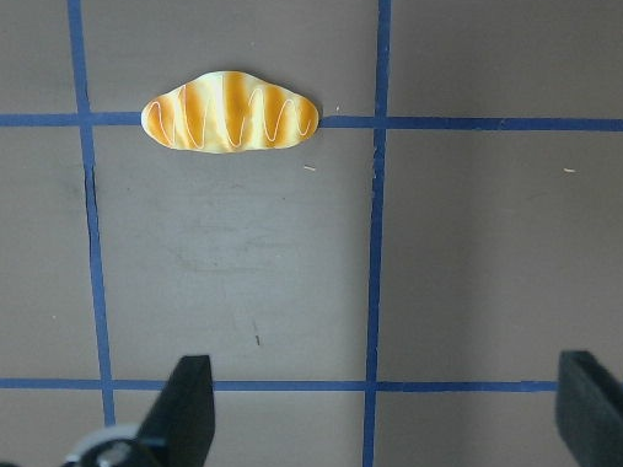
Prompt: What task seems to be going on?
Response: A gripper seems to be getting ready to pick up a bread-shaped object.

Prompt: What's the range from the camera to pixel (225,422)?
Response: 54.1 centimetres.

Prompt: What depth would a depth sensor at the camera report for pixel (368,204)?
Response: 48.2 centimetres.

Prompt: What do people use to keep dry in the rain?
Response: an umbrella or raincoat

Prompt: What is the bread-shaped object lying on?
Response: a grey surface with blue lines

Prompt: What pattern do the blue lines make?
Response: a grid

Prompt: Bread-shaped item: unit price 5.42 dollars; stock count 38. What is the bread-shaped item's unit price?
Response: Its unit price is 5.42 dollars.

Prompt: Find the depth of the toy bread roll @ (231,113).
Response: 43.4 centimetres.

